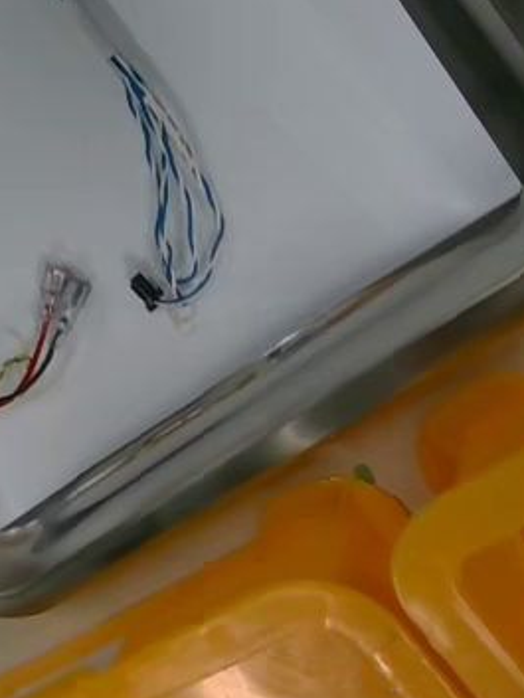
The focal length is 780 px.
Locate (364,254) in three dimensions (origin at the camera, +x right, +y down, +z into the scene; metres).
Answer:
(0.029, -0.026, 0.222)

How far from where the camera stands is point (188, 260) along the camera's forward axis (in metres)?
0.23

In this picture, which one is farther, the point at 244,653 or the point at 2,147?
the point at 2,147

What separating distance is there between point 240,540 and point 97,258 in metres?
0.11

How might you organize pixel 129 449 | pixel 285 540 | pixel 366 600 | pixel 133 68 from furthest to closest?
pixel 129 449 → pixel 285 540 → pixel 133 68 → pixel 366 600

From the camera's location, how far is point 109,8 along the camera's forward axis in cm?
21.0

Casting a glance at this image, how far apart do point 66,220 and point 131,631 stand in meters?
0.13

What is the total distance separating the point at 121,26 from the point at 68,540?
0.523 ft

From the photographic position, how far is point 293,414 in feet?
0.70

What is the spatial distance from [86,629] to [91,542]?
6.8cm

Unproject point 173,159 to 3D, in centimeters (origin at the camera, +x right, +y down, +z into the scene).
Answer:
(-2.5, -5.4, 22.1)

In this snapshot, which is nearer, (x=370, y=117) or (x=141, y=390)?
(x=370, y=117)

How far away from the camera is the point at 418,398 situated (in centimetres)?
23.8

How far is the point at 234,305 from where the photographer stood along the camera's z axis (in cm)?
23.5

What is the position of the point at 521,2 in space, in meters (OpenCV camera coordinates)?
(0.054, -0.072, 0.167)

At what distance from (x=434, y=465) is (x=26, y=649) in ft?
0.61

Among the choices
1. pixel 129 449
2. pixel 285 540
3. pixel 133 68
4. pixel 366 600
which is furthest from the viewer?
pixel 129 449

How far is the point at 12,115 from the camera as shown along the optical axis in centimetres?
22.6

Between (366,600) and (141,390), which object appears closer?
(366,600)

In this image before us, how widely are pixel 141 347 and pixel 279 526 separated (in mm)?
73

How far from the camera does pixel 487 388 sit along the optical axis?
0.23 meters

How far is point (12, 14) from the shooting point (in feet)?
0.71

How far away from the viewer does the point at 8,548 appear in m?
0.27
